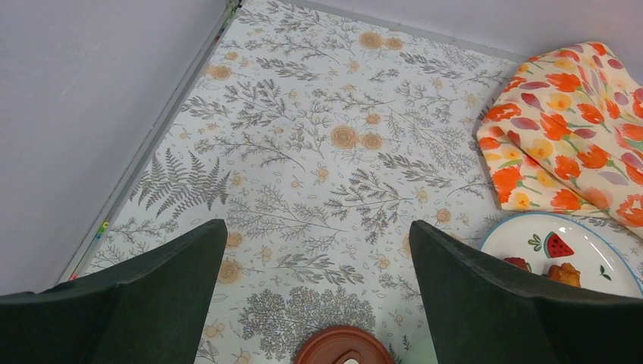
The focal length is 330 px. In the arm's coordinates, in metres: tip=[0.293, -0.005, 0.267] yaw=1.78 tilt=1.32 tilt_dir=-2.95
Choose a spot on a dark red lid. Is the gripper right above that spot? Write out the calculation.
Dark red lid: pixel (340, 344)
Where the gripper would land: (310, 295)
Offset right in the image ~ 0.033 m
Offset up in the image ~ -0.052 m
Image right, in the arm's axes = (cos(yaw), sin(yaw)) = (cos(1.78), sin(1.78)) = (-0.208, 0.978)
Image up, in the arm's axes = (-sin(yaw), cos(yaw)) = (-0.978, -0.208)
Move = offset right * image right + offset up * image up = 0.033 * (-0.208, 0.978) + (-0.052) * (-0.978, -0.208) = (0.044, 0.043) m
Goal = tip + move = (0.293, -0.005) + (0.044, 0.043) = (0.337, 0.038) m
Distance to move = sqrt(0.044**2 + 0.043**2) = 0.062 m
Lined up (within 0.02 m)? 0.062 >= 0.02, so no
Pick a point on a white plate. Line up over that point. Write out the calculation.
White plate: pixel (530, 236)
Where the gripper would land: (310, 295)
Offset right in the image ~ 0.282 m
Offset up in the image ~ 0.071 m
Image right, in the arm's axes = (cos(yaw), sin(yaw)) = (cos(1.78), sin(1.78)) = (-0.208, 0.978)
Image up, in the arm's axes = (-sin(yaw), cos(yaw)) = (-0.978, -0.208)
Move = offset right * image right + offset up * image up = 0.282 * (-0.208, 0.978) + 0.071 * (-0.978, -0.208) = (-0.128, 0.261) m
Goal = tip + move = (0.293, -0.005) + (-0.128, 0.261) = (0.165, 0.256) m
Distance to move = sqrt((-0.128)**2 + 0.261**2) = 0.291 m
Lined up before the move (within 0.02 m)? 0.291 >= 0.02, so no
